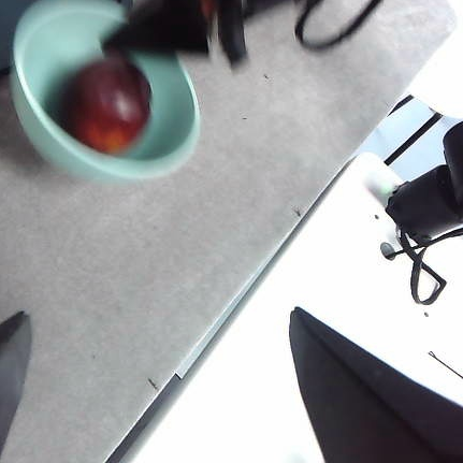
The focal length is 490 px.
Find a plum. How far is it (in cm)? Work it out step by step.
Pixel: (109, 105)
Opposite edges: (75, 76), (142, 134)
Size in pixels = √((142 - 75)² + (134 - 76)²) = 89 px
Actual size ≈ 5.9 cm
Distance from the camera = focal length · actual size / size in pixels = 490 · 5.9 / 89 = 32.5 cm
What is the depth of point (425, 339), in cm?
46.8
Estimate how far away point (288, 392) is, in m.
0.380
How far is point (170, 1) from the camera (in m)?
0.312
